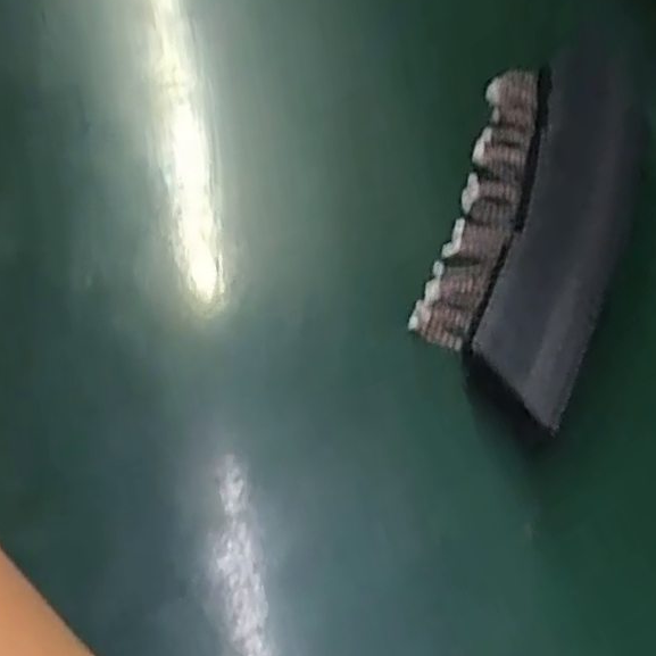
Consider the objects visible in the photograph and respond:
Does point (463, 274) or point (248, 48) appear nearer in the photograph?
point (463, 274)

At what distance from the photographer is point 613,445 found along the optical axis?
12.78 inches

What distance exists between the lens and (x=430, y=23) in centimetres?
64.8

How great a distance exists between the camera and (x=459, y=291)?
0.290 metres

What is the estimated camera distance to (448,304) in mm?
291

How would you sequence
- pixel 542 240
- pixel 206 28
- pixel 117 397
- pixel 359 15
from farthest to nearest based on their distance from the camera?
pixel 359 15 > pixel 206 28 > pixel 542 240 > pixel 117 397

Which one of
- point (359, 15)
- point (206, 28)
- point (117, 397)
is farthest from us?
point (359, 15)

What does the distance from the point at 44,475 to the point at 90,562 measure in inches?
1.51

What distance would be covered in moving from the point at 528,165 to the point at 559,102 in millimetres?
30

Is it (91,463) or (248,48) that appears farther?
(248,48)

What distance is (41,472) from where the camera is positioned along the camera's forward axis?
0.897ft

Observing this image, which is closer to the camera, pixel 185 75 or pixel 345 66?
pixel 185 75

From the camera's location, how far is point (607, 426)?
32.2 centimetres

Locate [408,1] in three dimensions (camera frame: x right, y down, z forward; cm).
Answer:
(5.7, -23.0, 62.1)

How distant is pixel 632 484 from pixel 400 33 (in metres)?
0.441

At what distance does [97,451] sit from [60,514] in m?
0.028

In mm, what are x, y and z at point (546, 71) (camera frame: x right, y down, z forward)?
(82, -96, 330)

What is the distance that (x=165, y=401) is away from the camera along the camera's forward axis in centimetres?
26.3

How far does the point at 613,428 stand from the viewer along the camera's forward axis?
0.322 metres

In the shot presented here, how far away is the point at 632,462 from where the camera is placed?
1.070ft

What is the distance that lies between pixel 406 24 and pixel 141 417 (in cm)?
47.5

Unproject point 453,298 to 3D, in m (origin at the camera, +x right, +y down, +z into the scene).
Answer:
(0.042, -0.010, 0.291)

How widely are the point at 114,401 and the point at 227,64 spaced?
415 mm
